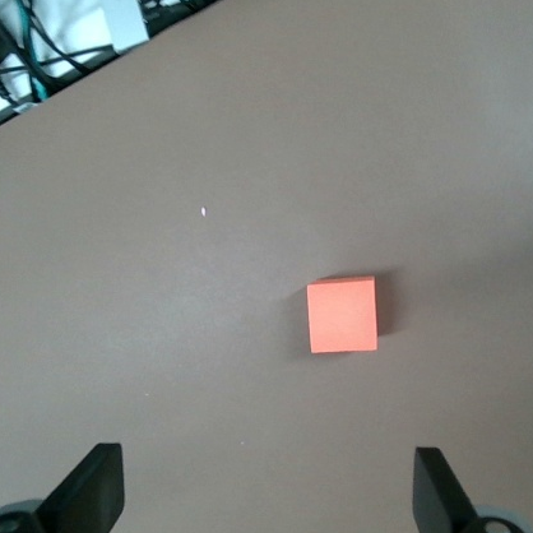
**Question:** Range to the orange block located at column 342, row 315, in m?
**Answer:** 0.442 m

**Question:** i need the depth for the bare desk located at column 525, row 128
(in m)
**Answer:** 0.464 m

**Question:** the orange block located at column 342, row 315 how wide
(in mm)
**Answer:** 61 mm

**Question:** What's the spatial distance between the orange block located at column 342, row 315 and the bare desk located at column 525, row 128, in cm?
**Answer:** 24.9 cm

